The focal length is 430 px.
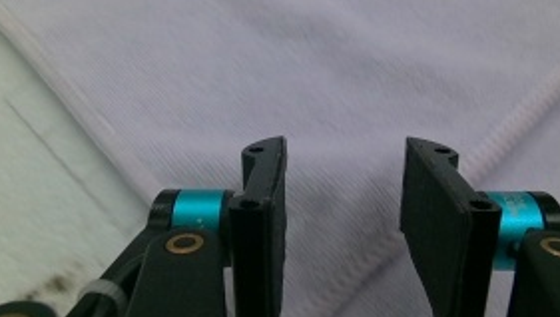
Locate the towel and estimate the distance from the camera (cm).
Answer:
[359, 264], 11.5 cm

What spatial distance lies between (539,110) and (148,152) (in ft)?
0.41

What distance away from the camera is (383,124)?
13.5 cm

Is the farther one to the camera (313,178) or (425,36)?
(425,36)

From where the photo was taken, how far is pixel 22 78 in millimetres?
156

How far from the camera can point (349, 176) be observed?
12.4 centimetres

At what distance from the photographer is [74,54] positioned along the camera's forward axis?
0.525ft

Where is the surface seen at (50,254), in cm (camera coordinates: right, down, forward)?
(-6.3, 2.6, 12.3)

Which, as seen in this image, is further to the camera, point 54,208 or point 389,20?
point 389,20

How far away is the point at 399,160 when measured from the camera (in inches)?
4.53

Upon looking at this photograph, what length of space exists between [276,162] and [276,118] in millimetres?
54

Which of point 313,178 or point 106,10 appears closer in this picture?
point 313,178

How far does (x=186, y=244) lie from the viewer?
0.07 meters

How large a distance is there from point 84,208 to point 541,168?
13.5cm

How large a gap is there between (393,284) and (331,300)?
0.055 feet

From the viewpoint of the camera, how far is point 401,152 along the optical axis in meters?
0.12

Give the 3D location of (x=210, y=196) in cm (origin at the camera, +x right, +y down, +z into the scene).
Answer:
(-1.3, 0.7, 8.5)

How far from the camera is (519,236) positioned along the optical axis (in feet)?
0.24
